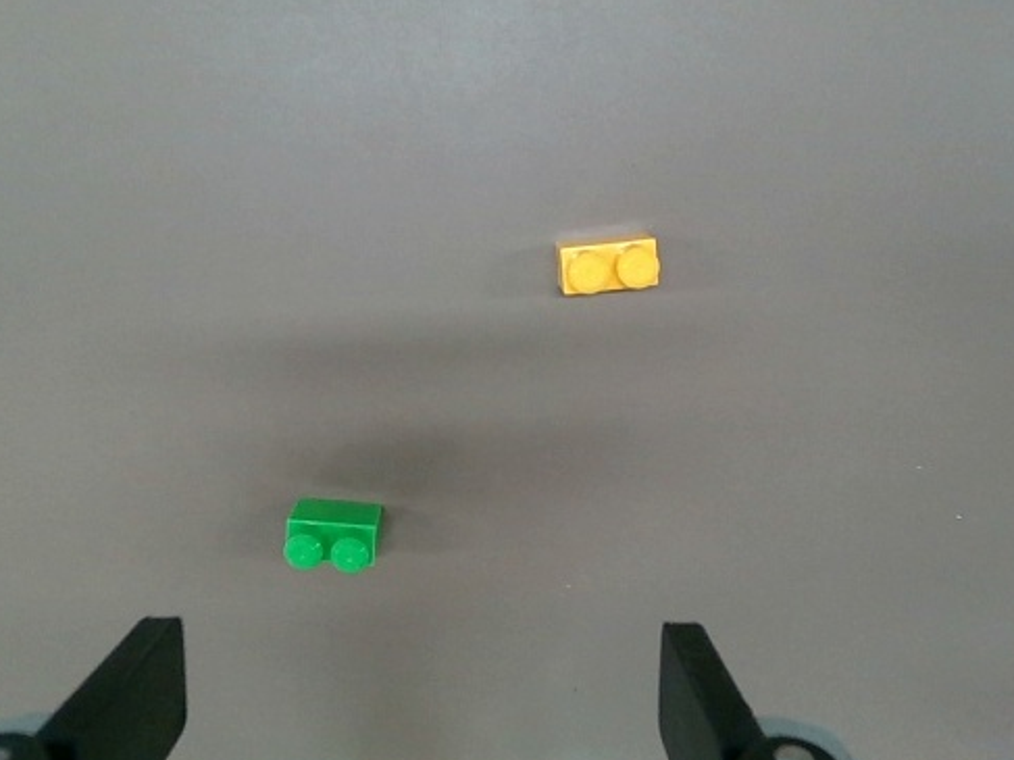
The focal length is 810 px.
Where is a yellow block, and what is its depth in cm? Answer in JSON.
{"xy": [621, 263], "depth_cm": 51.9}
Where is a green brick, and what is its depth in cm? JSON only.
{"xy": [325, 532], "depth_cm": 56.8}
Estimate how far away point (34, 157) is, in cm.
54.0
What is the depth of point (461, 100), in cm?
53.6
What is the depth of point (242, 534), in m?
0.604
